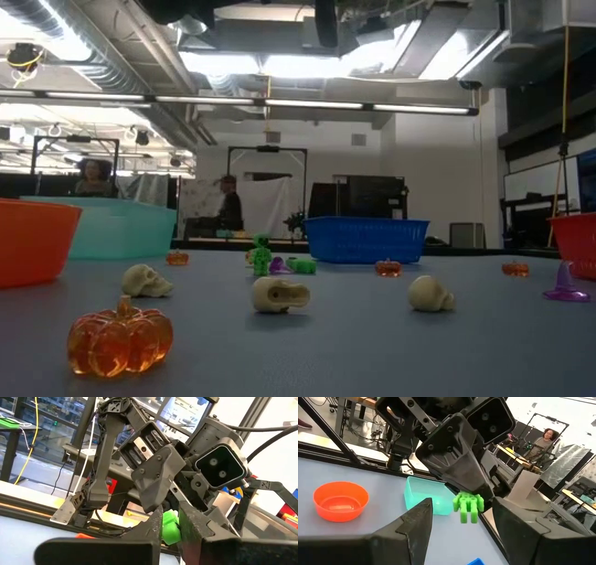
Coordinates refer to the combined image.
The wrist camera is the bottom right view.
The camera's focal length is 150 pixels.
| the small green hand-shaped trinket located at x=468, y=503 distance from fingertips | 0.006 m |
